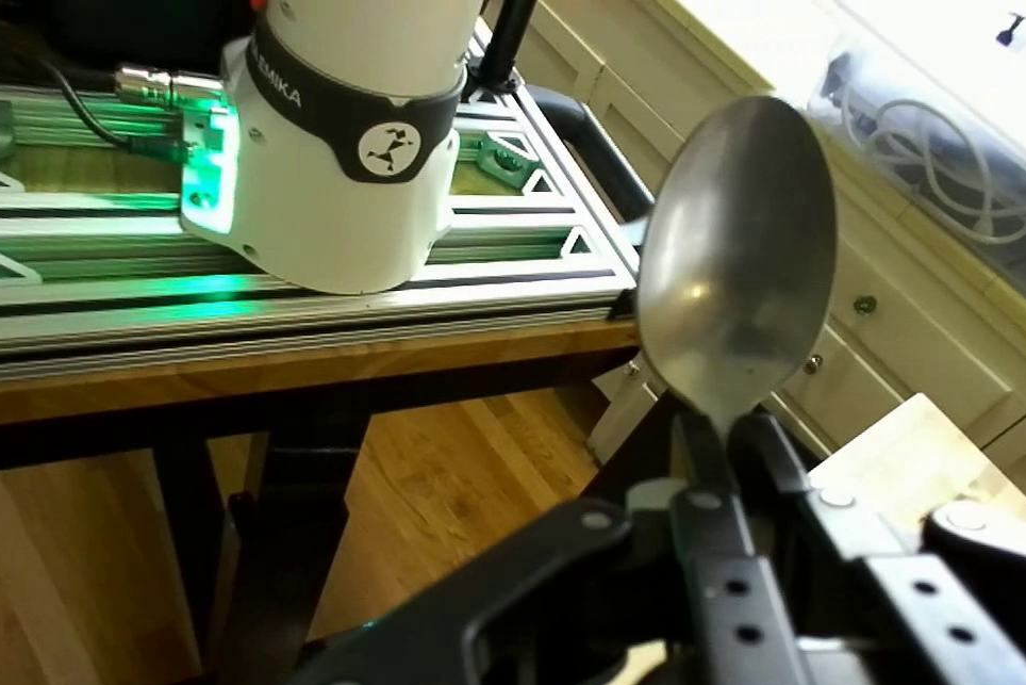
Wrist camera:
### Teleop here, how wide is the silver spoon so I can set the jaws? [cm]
4.0 cm

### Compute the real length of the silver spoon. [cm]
6.7 cm

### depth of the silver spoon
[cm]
16.3 cm

